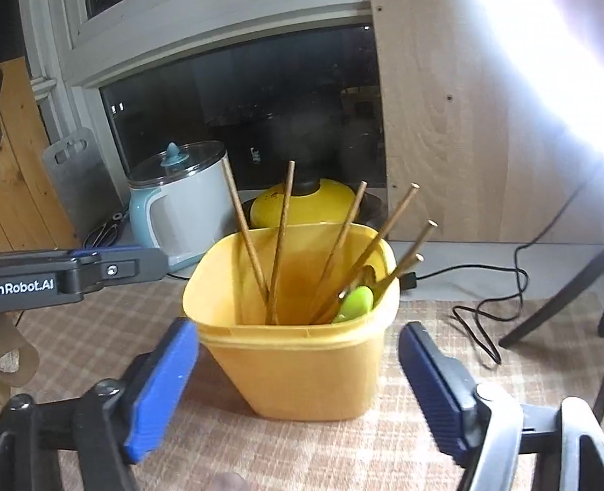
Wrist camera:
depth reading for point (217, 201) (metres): 0.48
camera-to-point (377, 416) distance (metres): 0.26
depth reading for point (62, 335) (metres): 0.39
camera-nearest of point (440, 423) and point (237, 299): point (440, 423)
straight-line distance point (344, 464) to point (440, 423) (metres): 0.21
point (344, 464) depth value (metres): 0.23
